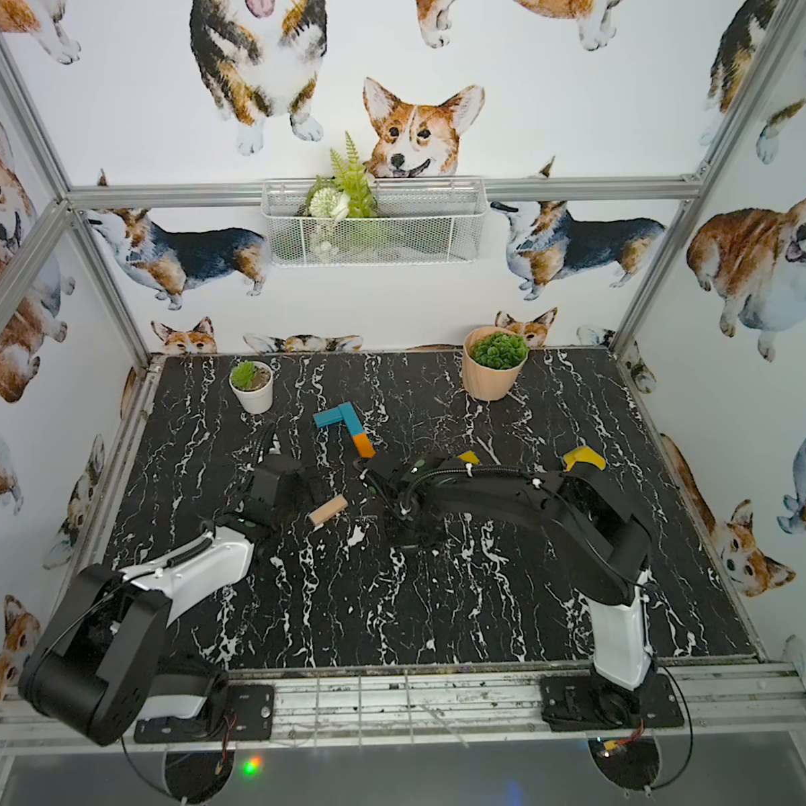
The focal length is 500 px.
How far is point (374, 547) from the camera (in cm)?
92.3
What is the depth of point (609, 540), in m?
0.531
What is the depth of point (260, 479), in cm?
69.6
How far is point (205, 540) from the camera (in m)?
0.584
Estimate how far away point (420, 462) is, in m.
0.710
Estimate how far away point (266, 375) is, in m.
1.098
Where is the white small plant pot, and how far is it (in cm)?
(252, 382), 106.9 cm
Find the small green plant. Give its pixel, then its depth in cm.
(243, 377), 106.0 cm
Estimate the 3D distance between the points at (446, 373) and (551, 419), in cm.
25.7
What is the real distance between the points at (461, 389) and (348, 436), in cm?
29.4
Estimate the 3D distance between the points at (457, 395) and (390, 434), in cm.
19.0
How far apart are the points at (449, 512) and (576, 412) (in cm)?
61.1
